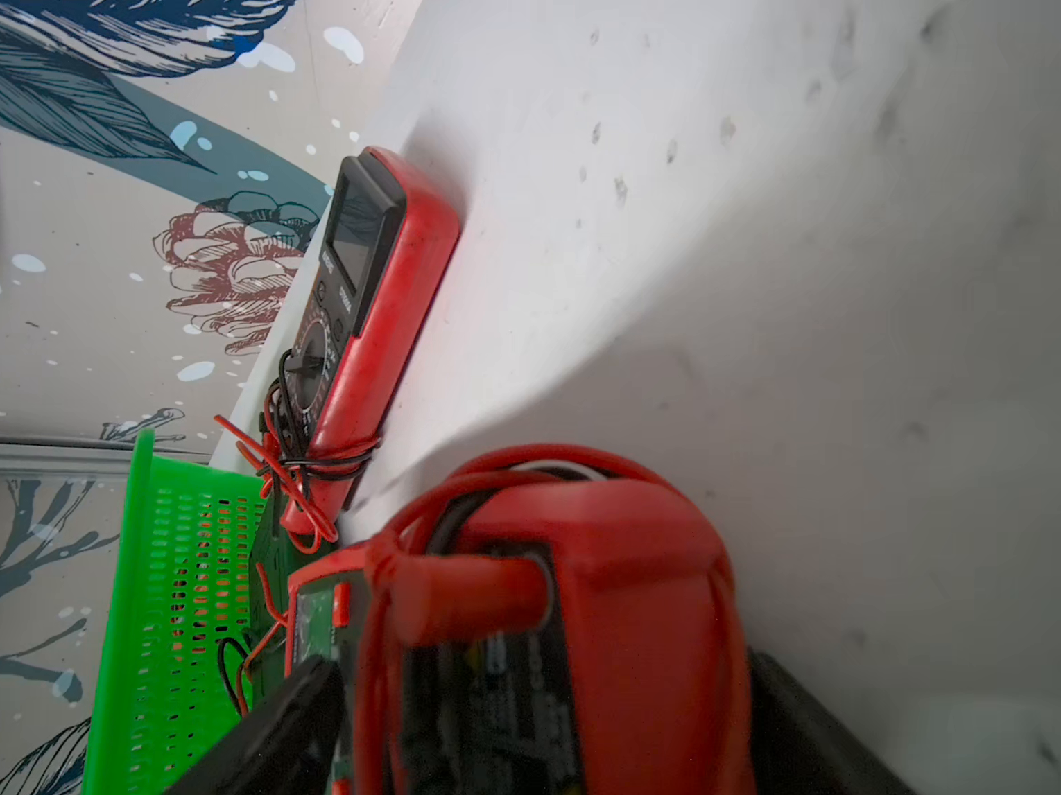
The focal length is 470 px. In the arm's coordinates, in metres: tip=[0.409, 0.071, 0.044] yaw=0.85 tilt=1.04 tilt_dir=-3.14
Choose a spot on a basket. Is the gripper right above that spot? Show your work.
Basket: pixel (163, 712)
Going straight down, the gripper lands at: (536, 677)
Error right in the image ≈ -0.283 m
Error up in the image ≈ -0.067 m
Image right, in the arm's axes = (cos(yaw), sin(yaw)) = (cos(0.85), sin(0.85)) = (0.660, 0.751)
Image up, in the arm's axes = (-sin(yaw), cos(yaw)) = (-0.751, 0.660)
Move = error right × image right + error up × image up = -0.283 × (0.660, 0.751) + (-0.067) × (-0.751, 0.660) = (-0.136, -0.257) m
Target = tip + move = (0.409, 0.071) + (-0.136, -0.257) = (0.273, -0.186) m
Length of the move = √((-0.136)² + (-0.257)²) = 0.291 m
Lined up (within 0.02 m)? 0.291 ≥ 0.02, so no
